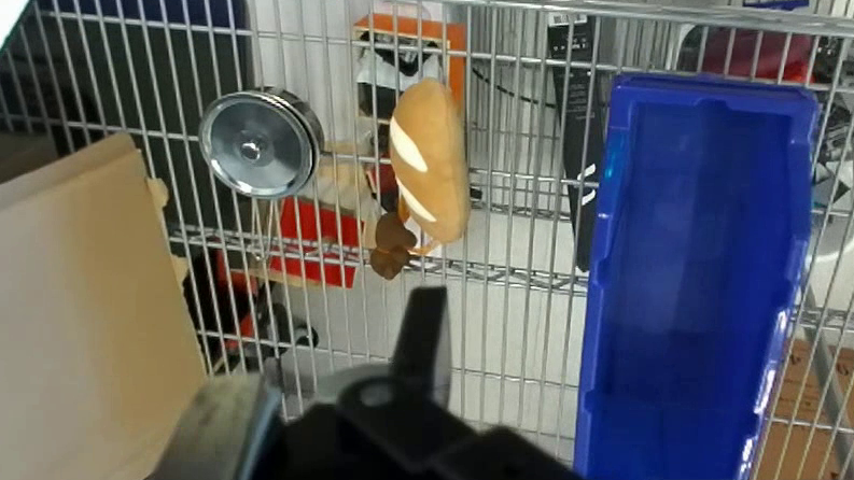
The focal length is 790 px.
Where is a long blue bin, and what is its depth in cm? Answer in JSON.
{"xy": [704, 189], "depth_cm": 62.6}
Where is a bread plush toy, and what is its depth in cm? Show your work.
Location: (427, 117)
Edge pixels: (421, 82), (435, 239)
Apparent size = √((435 - 421)² + (239 - 82)²) = 158 px
True size ≈ 12.8 cm
Depth = focal length × true size / apparent size = 790 × 12.8 / 158 = 64.0 cm
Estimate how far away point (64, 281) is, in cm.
68.1
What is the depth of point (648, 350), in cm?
70.2
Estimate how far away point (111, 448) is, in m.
0.76
